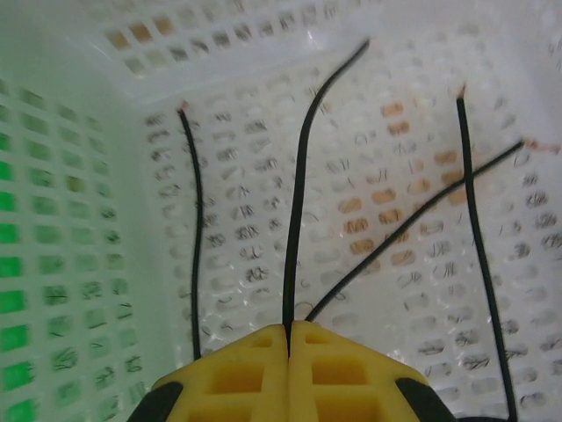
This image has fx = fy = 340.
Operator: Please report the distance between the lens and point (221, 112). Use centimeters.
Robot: 16.4 centimeters.
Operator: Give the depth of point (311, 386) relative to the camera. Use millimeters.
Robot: 62 millimeters.
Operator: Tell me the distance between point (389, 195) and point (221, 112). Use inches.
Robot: 3.5 inches.
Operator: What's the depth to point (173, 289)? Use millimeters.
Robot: 152 millimeters.
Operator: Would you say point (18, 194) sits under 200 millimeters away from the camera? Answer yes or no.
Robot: Yes.
